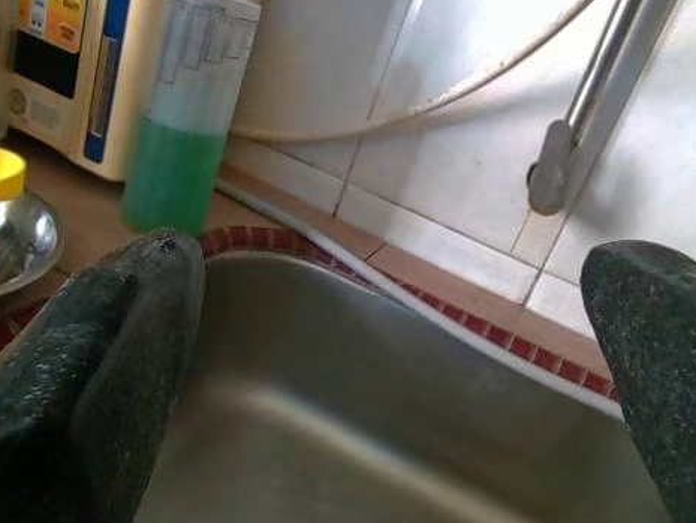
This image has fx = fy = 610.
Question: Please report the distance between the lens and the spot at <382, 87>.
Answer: Depth: 506mm.

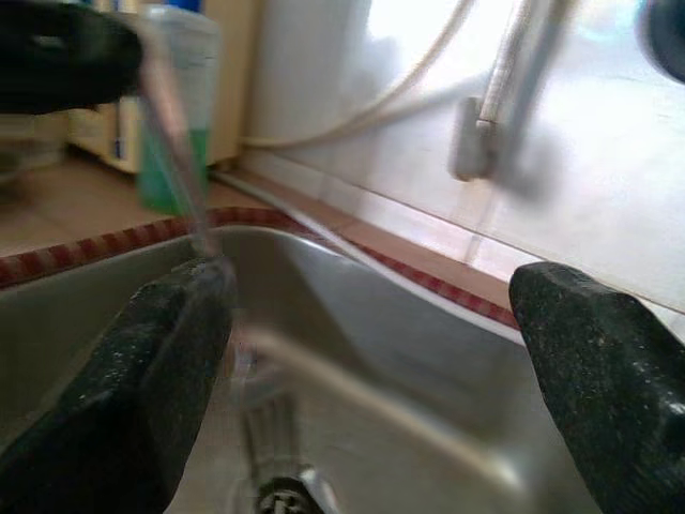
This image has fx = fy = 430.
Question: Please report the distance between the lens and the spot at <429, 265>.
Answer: Depth: 425mm.

